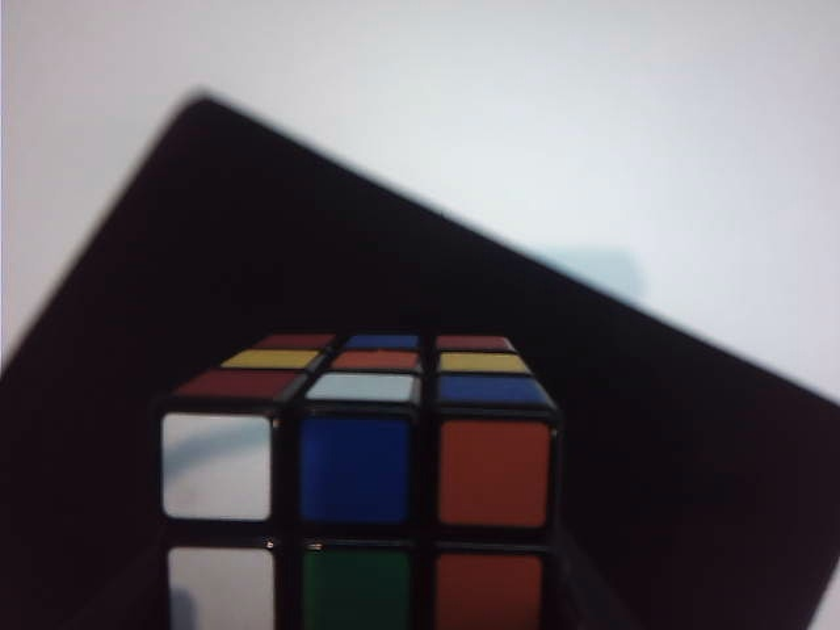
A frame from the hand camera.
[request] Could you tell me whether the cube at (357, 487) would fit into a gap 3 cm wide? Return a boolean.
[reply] true
